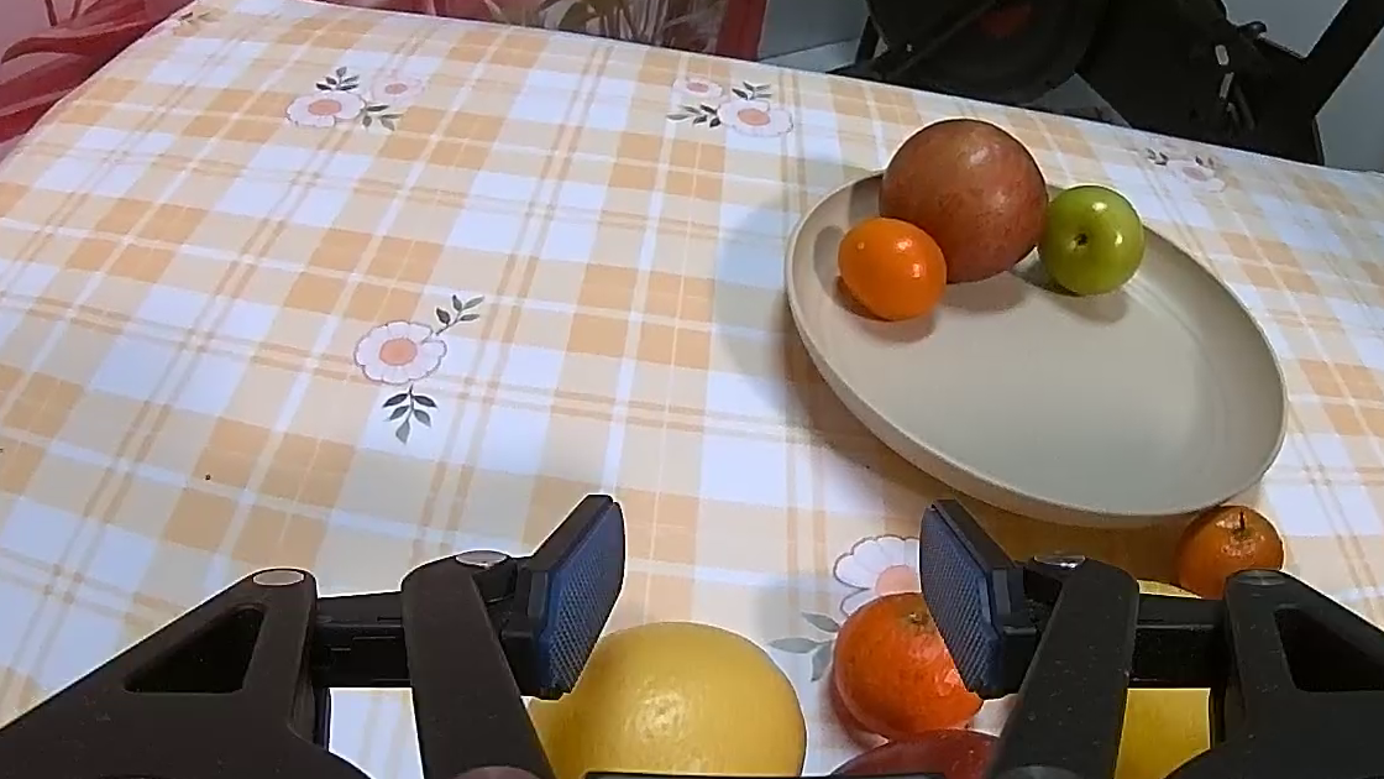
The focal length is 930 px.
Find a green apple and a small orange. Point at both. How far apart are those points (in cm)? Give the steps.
Green apple: pixel (1091, 240), depth: about 35.4 cm
Small orange: pixel (892, 262), depth: about 32.8 cm
Difference in the image plane: about 8.6 cm
Depth difference = 35.4 - 32.8 = 2.6 cm
Straight-line distance = sqrt(difference in the image plane^2 + depth difference^2) = sqrt(8.6^2 + 2.6^2) = 9.0 cm
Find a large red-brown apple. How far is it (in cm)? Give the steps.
Location: (968, 184)
Opposite edges: (910, 137), (1026, 253)
Apparent size = sqrt((1026 - 910)^2 + (253 - 137)^2) = 164 px
Physical size: about 6.3 cm
Depth = focal length * physical size / apparent size = 930 * 6.3 / 164 = 35.7 cm
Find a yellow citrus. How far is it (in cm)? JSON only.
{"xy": [665, 698], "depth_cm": 16.7}
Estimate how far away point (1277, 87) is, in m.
1.095
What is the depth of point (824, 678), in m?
0.230
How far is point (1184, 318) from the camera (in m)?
0.368
